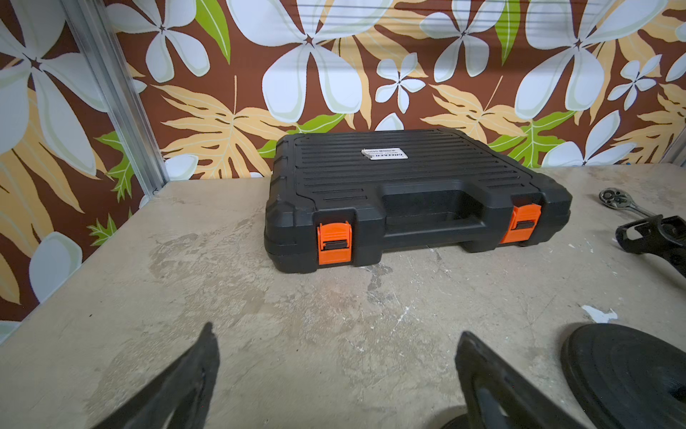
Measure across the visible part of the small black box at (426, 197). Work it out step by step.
Real size: about 35.2 cm
Opposite edges: (266, 204), (568, 192)
Size in pixels = sqrt((568 - 266)^2 + (204 - 192)^2) = 302 px
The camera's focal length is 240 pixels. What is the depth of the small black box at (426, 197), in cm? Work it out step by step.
Distance = focal length * real size / size in pixels = 240 * 35.2 / 302 = 28.0 cm
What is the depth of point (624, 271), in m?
0.29
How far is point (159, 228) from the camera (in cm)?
34.5
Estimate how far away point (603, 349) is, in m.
0.20
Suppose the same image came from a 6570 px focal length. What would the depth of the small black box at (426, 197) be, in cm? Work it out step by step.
Distance = focal length * real size / size in pixels = 6570 * 35.2 / 302 = 765.8 cm
